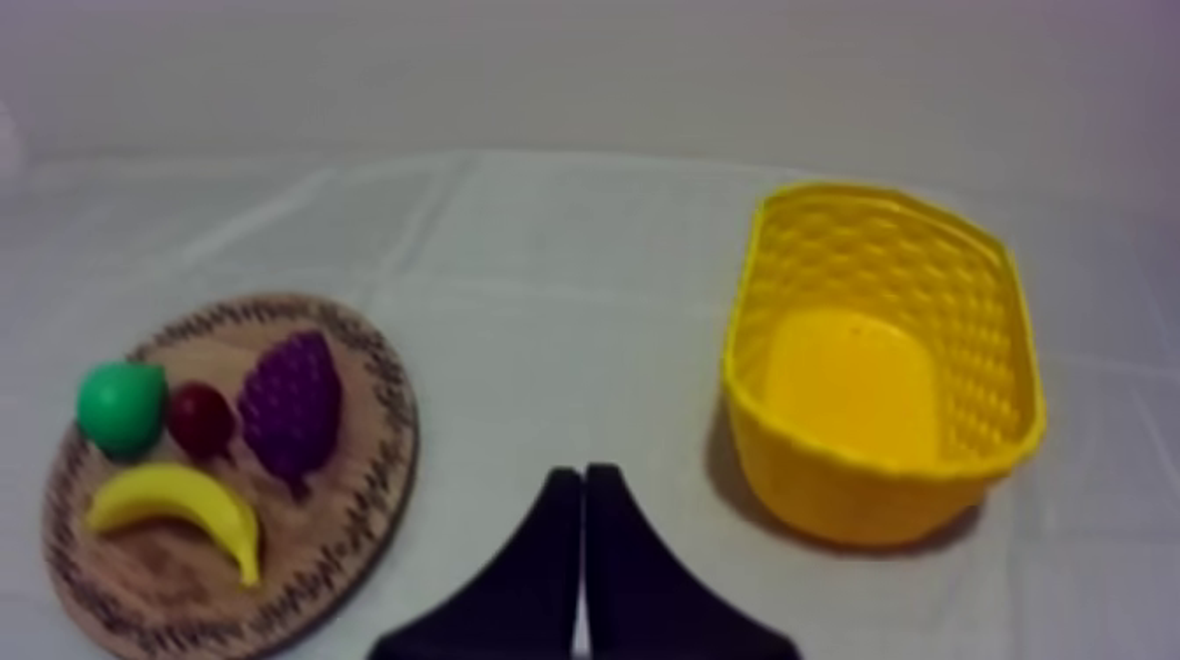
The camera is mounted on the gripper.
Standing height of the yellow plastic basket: 0.107 m
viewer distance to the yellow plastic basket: 0.459 m
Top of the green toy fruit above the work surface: 0.057 m
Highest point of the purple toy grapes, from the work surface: 0.052 m
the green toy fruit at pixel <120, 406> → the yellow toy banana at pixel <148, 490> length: 0.076 m
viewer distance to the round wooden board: 0.338 m
